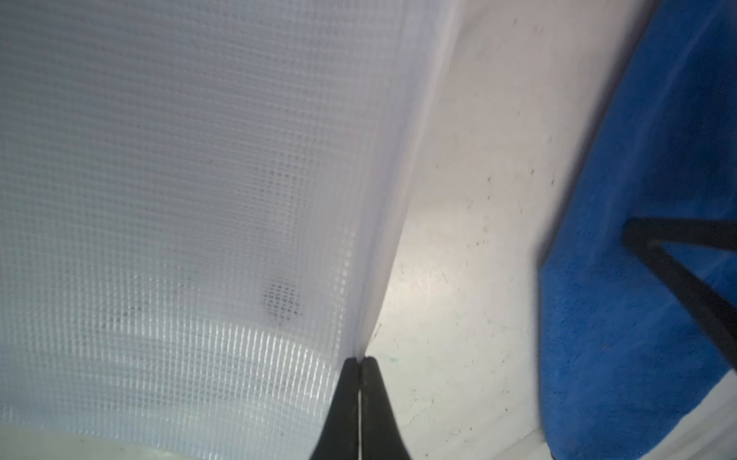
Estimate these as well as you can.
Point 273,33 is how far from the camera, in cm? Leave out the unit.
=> 9.3
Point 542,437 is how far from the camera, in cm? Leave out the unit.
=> 19.4
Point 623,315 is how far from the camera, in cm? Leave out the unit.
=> 16.9
